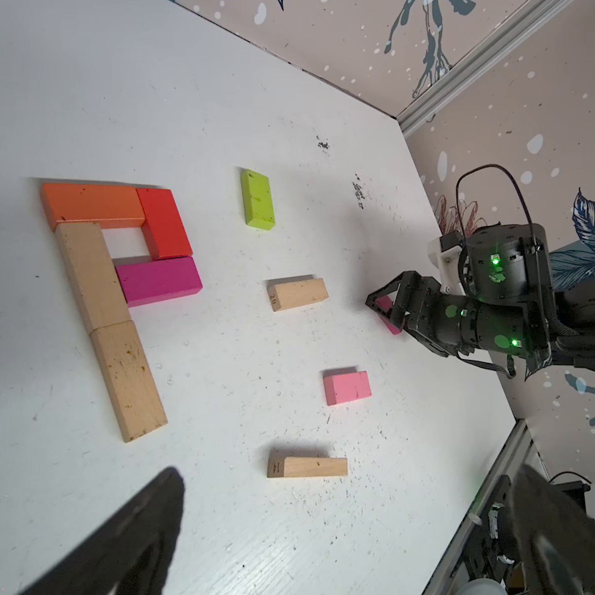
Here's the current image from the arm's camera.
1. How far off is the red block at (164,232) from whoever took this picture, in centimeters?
~28.4 cm
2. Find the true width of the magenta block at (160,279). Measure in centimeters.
~3.1 cm
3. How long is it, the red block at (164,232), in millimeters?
~61 mm
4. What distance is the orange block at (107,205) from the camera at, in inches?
~10.2 in
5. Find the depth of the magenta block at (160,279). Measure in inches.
~10.6 in
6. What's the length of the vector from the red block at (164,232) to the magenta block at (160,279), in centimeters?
~4.1 cm
